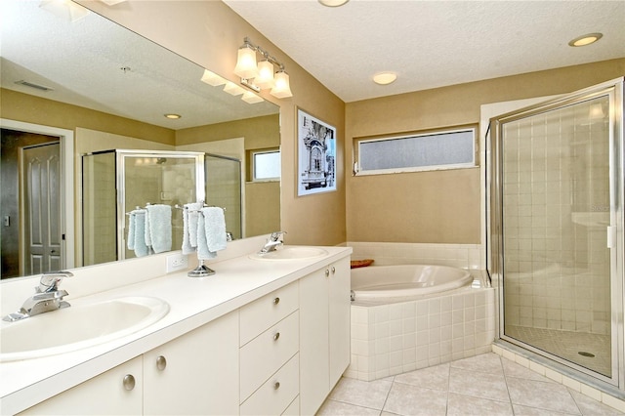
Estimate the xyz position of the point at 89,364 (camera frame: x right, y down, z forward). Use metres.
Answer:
(-0.45, 0.31, 0.66)

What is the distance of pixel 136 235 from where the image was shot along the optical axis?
4.59 feet

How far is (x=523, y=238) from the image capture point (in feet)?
9.09

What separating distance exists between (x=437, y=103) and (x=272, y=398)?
10.1 ft

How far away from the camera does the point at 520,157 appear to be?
2.81 m

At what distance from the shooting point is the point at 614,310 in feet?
6.47

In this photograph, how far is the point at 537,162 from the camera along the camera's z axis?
2760mm

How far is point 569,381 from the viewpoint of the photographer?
2098 millimetres

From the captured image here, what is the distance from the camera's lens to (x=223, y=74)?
1904 millimetres

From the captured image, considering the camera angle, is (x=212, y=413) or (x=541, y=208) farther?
(x=541, y=208)

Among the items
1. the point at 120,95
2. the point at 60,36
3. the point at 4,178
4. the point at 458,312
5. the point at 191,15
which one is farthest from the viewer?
the point at 458,312

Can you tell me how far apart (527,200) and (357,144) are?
5.83 ft

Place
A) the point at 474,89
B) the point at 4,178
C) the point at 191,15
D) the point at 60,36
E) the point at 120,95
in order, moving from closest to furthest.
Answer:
the point at 4,178, the point at 60,36, the point at 120,95, the point at 191,15, the point at 474,89

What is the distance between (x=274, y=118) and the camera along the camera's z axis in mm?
2387

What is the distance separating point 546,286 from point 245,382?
8.72 feet

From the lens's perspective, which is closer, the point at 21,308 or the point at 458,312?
the point at 21,308

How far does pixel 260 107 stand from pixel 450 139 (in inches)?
83.5

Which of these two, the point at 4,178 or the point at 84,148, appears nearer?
the point at 4,178

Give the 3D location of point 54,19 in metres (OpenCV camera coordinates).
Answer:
(-0.88, -0.64, 1.13)

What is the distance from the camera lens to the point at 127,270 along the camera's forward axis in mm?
1325

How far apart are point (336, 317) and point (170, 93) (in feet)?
5.05

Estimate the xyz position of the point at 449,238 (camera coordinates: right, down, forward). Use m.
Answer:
(1.39, 0.31, 3.37)

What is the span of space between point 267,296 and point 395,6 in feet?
5.98
